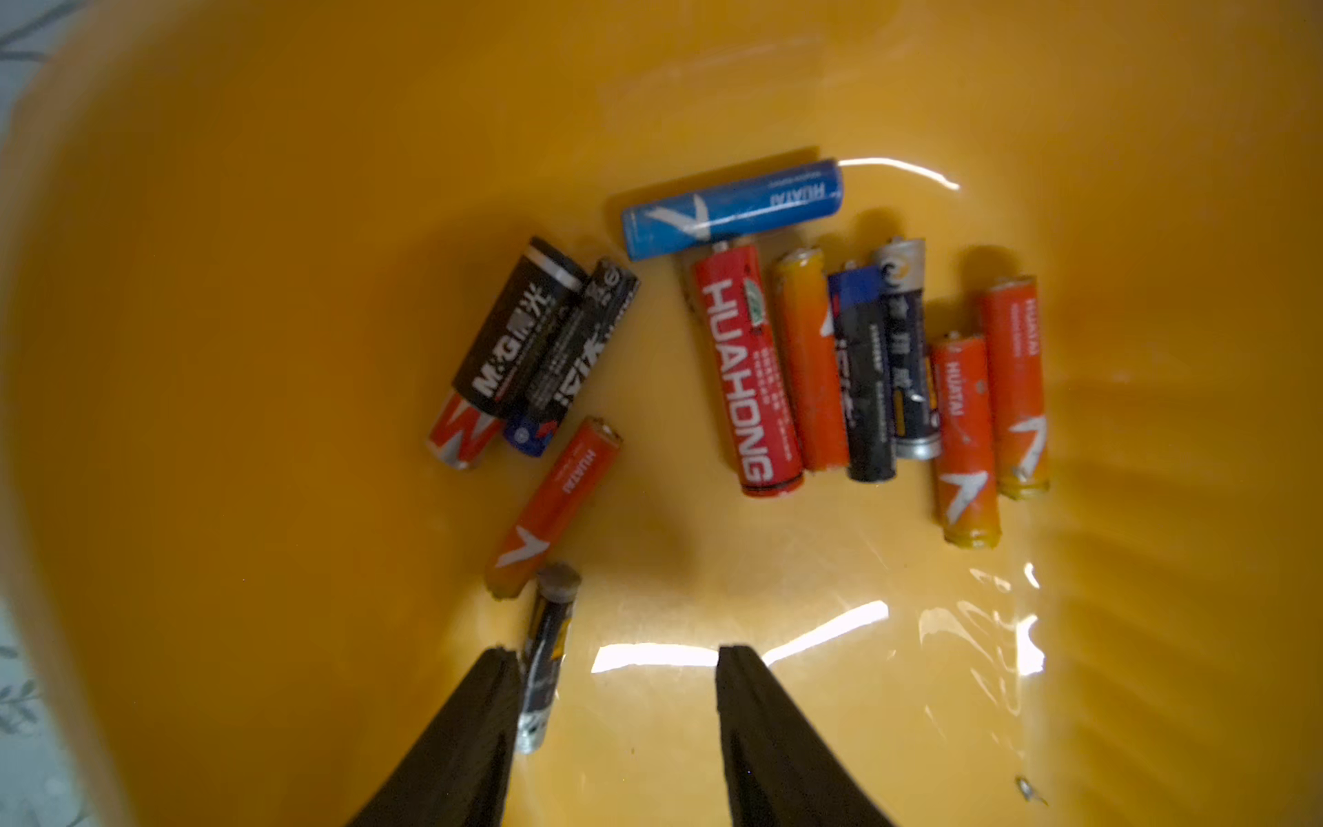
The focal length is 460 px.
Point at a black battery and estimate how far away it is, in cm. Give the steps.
Position in the image: (544, 285)
Opposite edges: (475, 407), (563, 253)
Size in the image = sqrt((563 - 475)^2 + (407 - 253)^2) = 177 px
Real size: about 3.3 cm
Depth = focal length * real size / size in the image = 460 * 3.3 / 177 = 8.6 cm
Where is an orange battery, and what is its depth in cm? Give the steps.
Position in the image: (581, 466)
Opposite edges: (492, 595), (608, 426)
Size in the image = sqrt((608 - 492)^2 + (595 - 426)^2) = 205 px
Real size: about 4.3 cm
Depth = focal length * real size / size in the image = 460 * 4.3 / 205 = 9.6 cm
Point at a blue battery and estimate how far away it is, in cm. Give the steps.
Position in the image: (801, 194)
Opposite edges: (625, 237), (842, 184)
Size in the image = sqrt((842 - 625)^2 + (237 - 184)^2) = 223 px
Real size: about 4.0 cm
Depth = focal length * real size / size in the image = 460 * 4.0 / 223 = 8.3 cm
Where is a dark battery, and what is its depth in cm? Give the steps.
Position in the image: (852, 285)
Opposite edges: (852, 263), (876, 482)
Size in the image = sqrt((876 - 852)^2 + (482 - 263)^2) = 220 px
Real size: about 4.1 cm
Depth = focal length * real size / size in the image = 460 * 4.1 / 220 = 8.6 cm
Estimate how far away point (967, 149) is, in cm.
9.0
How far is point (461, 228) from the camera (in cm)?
9.0
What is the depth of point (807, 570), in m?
0.10
